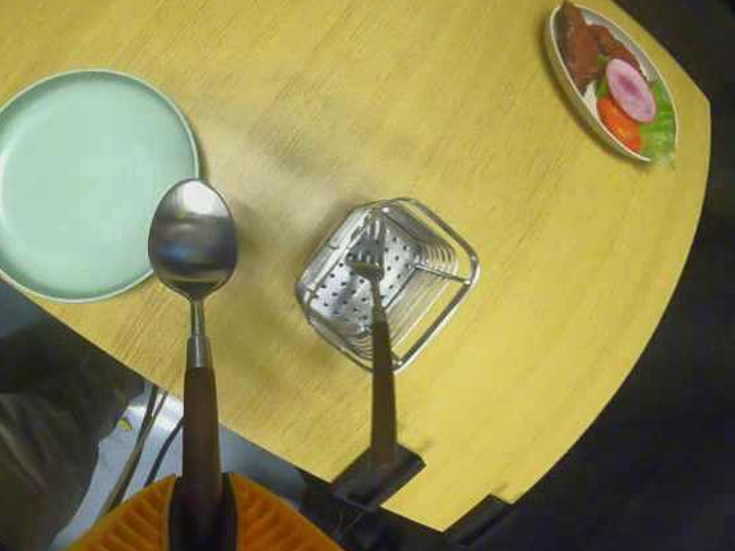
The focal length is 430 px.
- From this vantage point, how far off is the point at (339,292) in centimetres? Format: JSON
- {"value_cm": 33.8}
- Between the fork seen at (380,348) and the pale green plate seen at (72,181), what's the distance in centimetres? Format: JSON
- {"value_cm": 27.9}
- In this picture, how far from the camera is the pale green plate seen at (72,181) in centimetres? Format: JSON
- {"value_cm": 28.3}
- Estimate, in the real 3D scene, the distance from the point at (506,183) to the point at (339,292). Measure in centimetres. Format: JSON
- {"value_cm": 19.0}
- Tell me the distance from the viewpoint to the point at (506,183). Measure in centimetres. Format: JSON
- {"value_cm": 37.1}
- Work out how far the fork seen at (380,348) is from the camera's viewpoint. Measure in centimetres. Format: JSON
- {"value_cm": 26.1}
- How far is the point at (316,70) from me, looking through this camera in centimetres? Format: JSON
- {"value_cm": 32.4}
